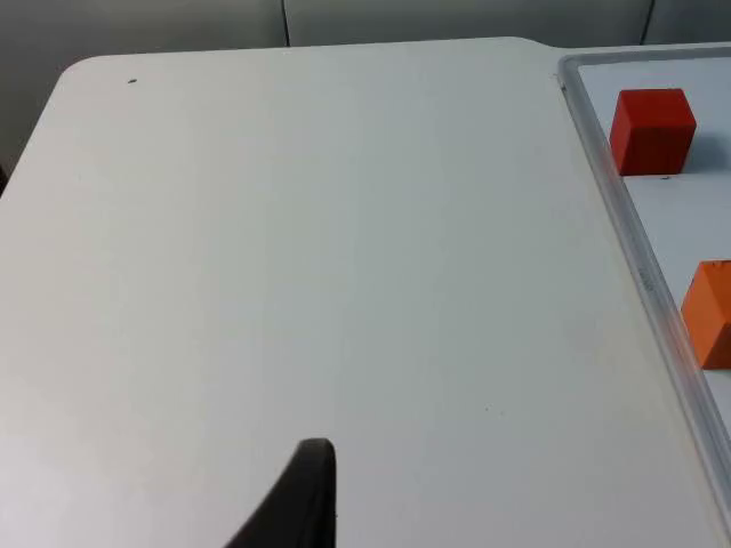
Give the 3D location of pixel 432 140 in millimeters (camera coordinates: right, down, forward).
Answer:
(56, -131, 629)

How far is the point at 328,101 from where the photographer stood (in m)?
0.677

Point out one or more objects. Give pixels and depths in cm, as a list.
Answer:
- red cube (651, 130): 54.5 cm
- orange cube (711, 314): 42.9 cm

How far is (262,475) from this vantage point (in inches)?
16.56

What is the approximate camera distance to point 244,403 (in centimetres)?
45.5

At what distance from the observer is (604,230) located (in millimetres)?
545

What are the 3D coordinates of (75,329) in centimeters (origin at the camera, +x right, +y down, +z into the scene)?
(-20.9, 3.0, 50.2)

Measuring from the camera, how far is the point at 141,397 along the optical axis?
1.512 feet

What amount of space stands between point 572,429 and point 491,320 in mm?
96

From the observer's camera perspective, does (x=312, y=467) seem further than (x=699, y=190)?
No

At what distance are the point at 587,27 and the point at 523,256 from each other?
378 mm

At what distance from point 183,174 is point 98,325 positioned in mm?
170

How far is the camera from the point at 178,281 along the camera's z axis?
0.528 meters

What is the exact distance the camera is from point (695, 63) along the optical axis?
2.235 feet

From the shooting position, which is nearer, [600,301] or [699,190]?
[600,301]

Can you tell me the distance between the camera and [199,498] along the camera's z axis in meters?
0.413

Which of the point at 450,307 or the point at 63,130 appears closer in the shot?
the point at 450,307

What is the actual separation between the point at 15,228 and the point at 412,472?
1.260 feet
